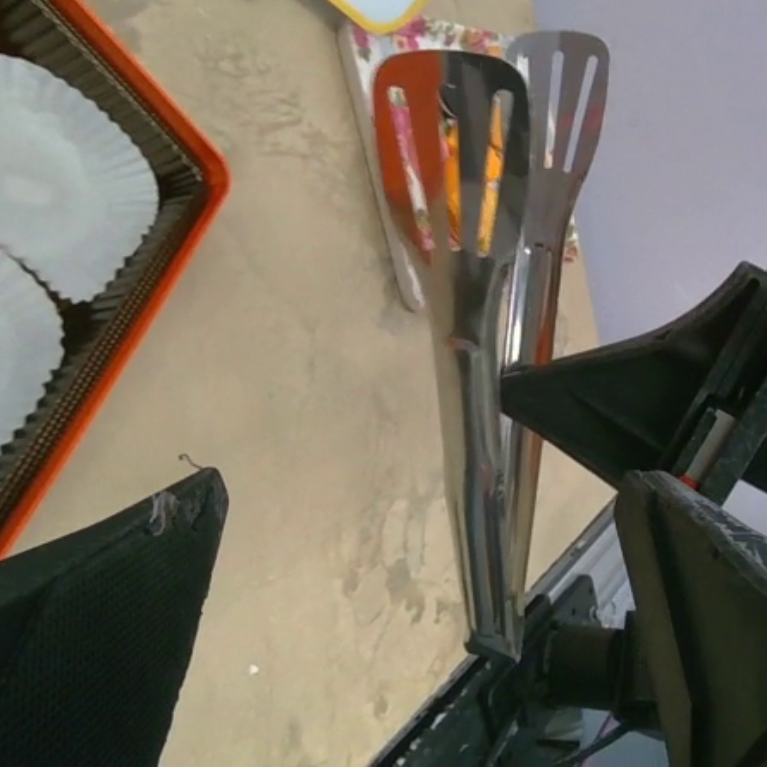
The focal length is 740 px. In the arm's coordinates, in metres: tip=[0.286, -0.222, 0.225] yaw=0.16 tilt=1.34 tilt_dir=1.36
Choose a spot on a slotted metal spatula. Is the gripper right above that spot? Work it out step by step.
Slotted metal spatula: pixel (463, 272)
Spot straight below the gripper: (16, 522)
Error right in the picture ≈ 0.032 m
Error up in the picture ≈ 0.063 m
Picture right, in the arm's axes = (cos(yaw), sin(yaw)) = (cos(0.16), sin(0.16)) = (0.987, 0.159)
Picture up, in the arm's axes = (-sin(yaw), cos(yaw)) = (-0.159, 0.987)
Move = error right × picture right + error up × picture up = 0.032 × (0.987, 0.159) + 0.063 × (-0.159, 0.987) = (0.022, 0.067) m
Target = tip + move = (0.286, -0.222) + (0.022, 0.067) = (0.308, -0.155) m
Length of the move = √(0.022² + 0.067²) = 0.071 m
Lined up (within 0.02 m)? 0.071 ≥ 0.02, so no
